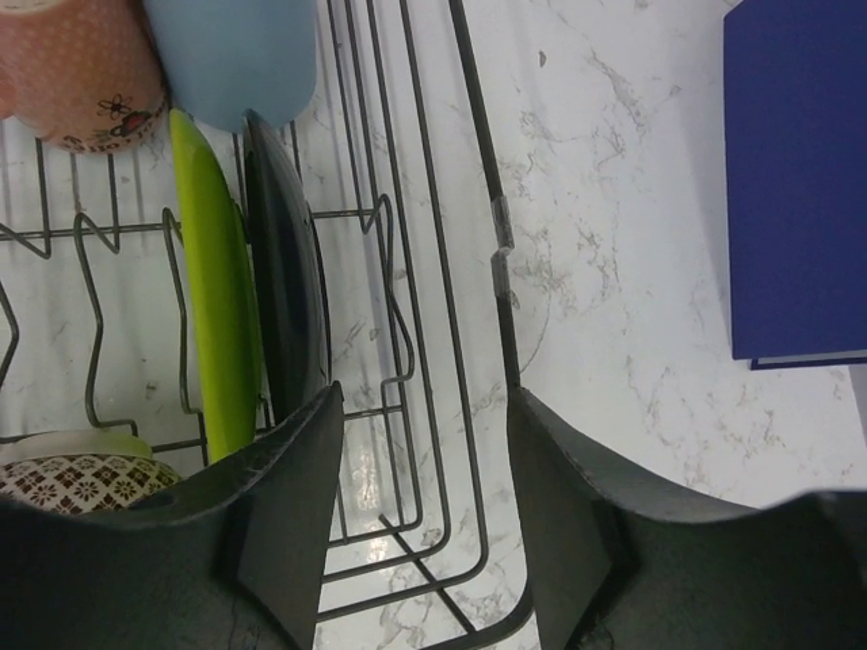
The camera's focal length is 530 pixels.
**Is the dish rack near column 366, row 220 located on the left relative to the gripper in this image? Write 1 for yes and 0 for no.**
1

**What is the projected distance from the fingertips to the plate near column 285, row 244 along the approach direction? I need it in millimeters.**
Still 43 millimeters.

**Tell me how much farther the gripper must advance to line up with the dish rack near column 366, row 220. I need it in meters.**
0.173 meters.

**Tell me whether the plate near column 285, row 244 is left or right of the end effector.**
Easy: left.

